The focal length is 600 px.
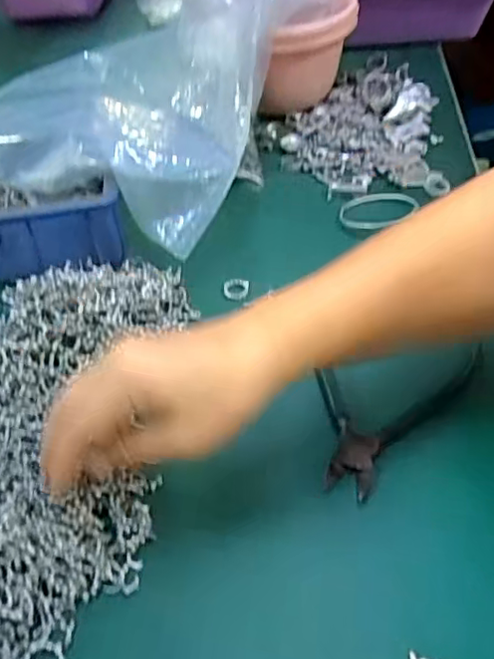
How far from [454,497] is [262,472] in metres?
0.12

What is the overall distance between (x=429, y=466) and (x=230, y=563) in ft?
0.44

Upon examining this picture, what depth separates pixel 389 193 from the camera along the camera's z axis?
543mm

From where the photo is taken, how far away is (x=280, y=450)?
0.38 metres

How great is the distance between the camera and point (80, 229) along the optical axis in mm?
462

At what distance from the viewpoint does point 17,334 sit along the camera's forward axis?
1.277 ft

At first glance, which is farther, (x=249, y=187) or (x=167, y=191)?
(x=249, y=187)

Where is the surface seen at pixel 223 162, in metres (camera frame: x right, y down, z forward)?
(-0.019, -0.131, 0.474)

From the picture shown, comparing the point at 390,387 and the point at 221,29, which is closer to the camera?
the point at 390,387

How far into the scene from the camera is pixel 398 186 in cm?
54.8

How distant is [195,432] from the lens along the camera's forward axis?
27.8 centimetres

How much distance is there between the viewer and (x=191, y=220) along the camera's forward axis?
0.47m

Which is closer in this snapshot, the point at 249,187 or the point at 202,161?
the point at 202,161

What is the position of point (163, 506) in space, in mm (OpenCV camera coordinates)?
(-50, 106, 354)

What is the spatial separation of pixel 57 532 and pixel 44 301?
0.499 ft

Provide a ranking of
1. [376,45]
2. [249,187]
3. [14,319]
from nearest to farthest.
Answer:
1. [14,319]
2. [249,187]
3. [376,45]

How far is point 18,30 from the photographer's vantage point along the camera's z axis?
2.891 ft

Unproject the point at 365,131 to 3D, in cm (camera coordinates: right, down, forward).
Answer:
(11.6, -19.5, 60.0)

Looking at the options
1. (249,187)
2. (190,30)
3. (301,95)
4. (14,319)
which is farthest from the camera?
(301,95)

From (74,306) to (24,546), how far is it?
0.15 meters

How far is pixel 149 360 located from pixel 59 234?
23.0 centimetres

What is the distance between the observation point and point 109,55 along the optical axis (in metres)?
0.55

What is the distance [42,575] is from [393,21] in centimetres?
67.8
